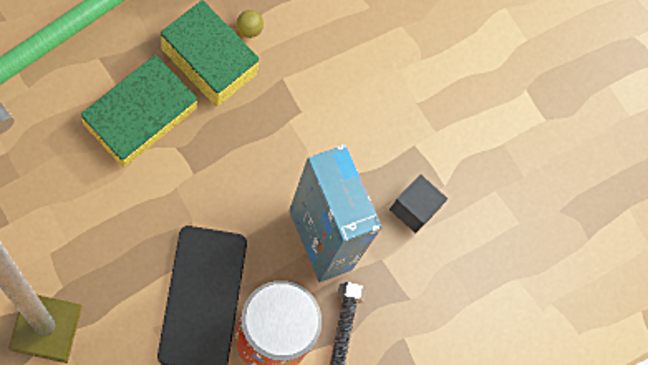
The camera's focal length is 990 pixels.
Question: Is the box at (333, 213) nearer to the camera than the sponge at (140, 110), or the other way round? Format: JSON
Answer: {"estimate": "box"}

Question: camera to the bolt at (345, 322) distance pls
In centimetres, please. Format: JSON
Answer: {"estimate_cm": 99.8}

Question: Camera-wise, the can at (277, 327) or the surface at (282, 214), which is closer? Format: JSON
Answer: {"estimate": "can at (277, 327)"}

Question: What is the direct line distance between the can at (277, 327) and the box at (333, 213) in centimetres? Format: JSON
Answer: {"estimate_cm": 11.7}

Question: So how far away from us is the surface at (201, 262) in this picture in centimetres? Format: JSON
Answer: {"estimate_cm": 100.9}

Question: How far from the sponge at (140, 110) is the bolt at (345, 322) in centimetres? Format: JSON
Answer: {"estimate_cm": 30.8}

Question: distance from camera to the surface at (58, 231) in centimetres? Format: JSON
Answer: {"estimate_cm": 100.7}

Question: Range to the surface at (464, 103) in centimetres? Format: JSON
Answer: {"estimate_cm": 111.6}

